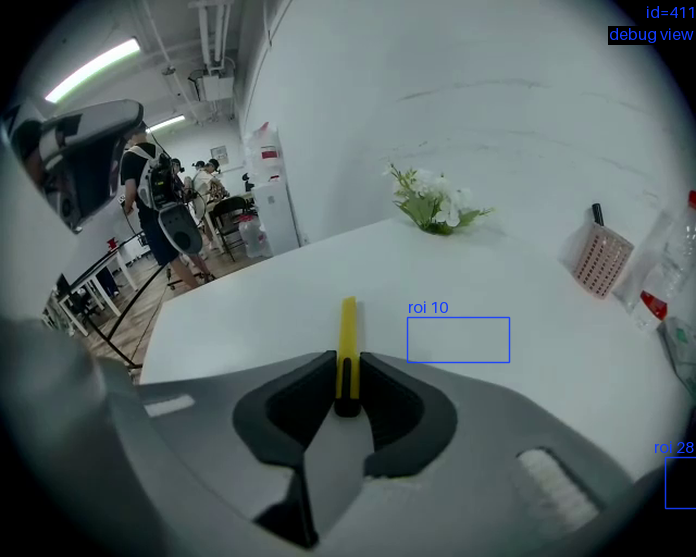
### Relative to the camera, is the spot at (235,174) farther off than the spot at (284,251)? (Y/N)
Y

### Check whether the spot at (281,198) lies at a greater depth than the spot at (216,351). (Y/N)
Y

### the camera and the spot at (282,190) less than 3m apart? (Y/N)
Y

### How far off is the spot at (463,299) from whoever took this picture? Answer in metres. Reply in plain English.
The spot at (463,299) appears at a camera distance of 0.15m.

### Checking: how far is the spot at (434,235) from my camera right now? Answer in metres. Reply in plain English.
In this image, the depth of the spot at (434,235) is roughly 0.28m.

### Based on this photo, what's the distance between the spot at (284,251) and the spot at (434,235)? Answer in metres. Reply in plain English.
Straight-line distance, the spot at (284,251) to the spot at (434,235): 1.54m.

